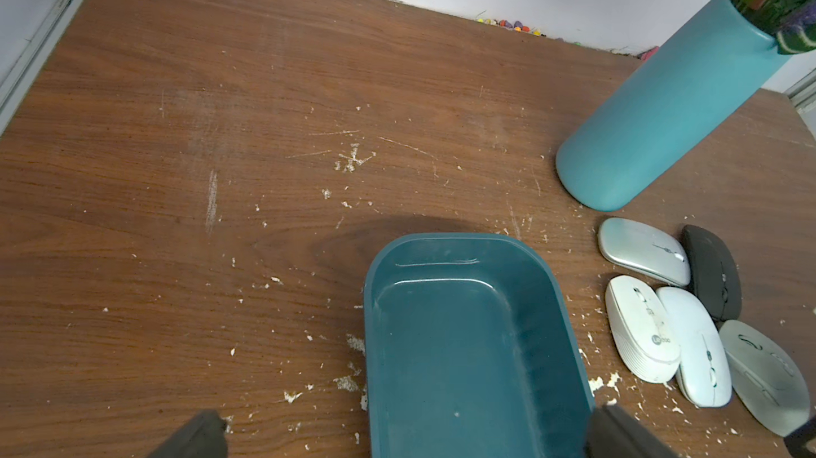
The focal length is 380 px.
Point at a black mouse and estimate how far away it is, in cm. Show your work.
Position in the image: (717, 281)
Opposite edges: (704, 229), (720, 320)
Size in the image = √((720 - 704)² + (320 - 229)²) = 92 px
Actual size ≈ 9.9 cm
Distance from the camera = focal length · actual size / size in the image = 380 · 9.9 / 92 = 40.9 cm
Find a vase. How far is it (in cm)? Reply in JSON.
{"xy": [717, 61], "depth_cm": 29.6}
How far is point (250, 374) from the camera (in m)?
0.289
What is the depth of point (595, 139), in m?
0.401
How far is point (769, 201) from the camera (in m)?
0.541
